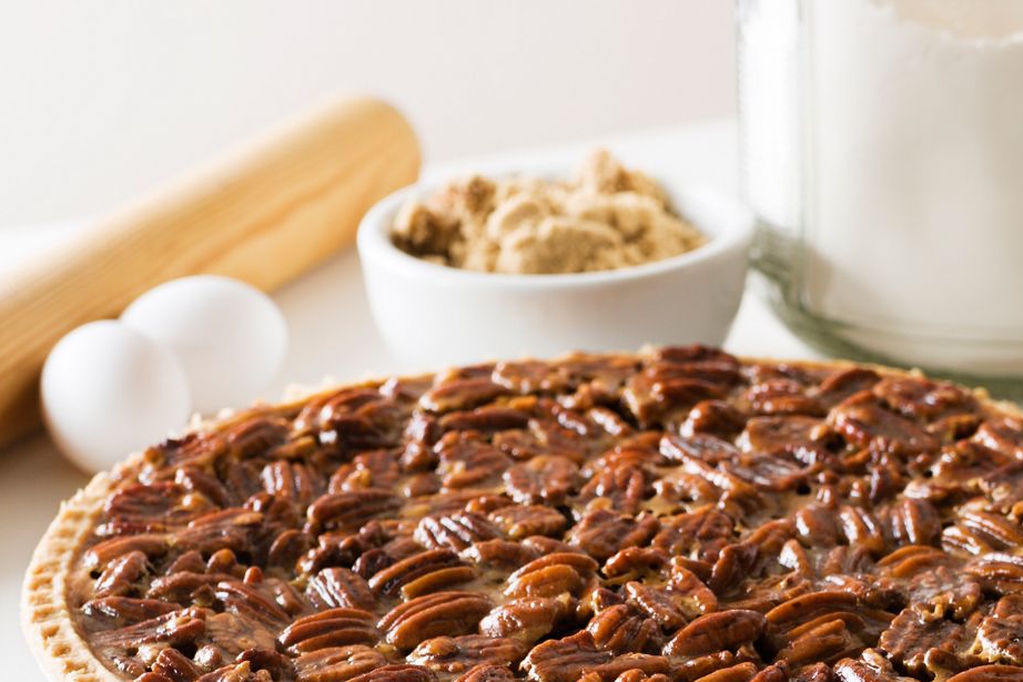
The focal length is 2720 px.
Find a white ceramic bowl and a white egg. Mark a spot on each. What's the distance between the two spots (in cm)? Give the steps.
White ceramic bowl: pixel (555, 299), depth ≈ 73.7 cm
White egg: pixel (215, 337), depth ≈ 76.1 cm
Gap in the image plane ≈ 9.5 cm
Depth gap = 76.1 − 73.7 = 2.4 cm
Straight-line distance = √(gap in the image plane² + depth gap²) = √(9.5² + 2.4²) = 9.8 cm
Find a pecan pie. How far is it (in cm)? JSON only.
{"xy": [604, 587], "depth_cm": 59.3}
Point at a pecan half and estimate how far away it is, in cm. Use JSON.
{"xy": [434, 618], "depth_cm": 58.0}
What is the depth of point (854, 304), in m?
0.74
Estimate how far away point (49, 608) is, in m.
0.59
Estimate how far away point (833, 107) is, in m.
0.72
